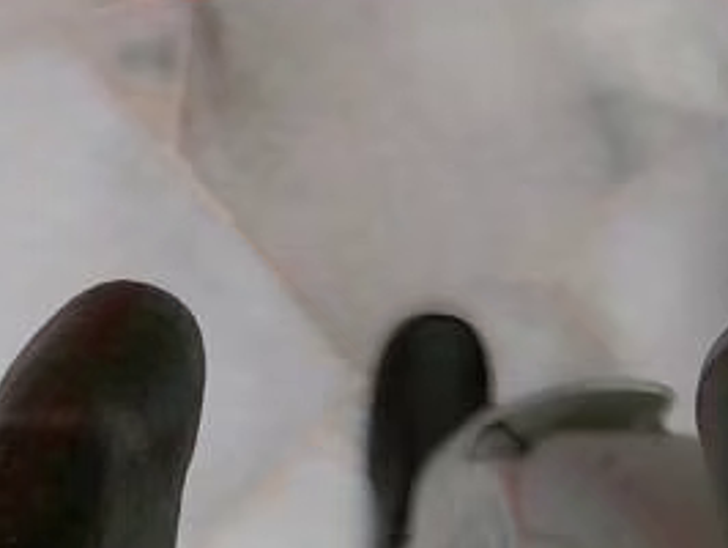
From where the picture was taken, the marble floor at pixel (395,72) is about 652 millimeters away.
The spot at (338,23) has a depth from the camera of 649 millimeters.
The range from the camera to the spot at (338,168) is 647 millimeters.
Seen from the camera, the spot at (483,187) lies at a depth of 656 millimeters.
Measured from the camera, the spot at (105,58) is 633 millimeters away.
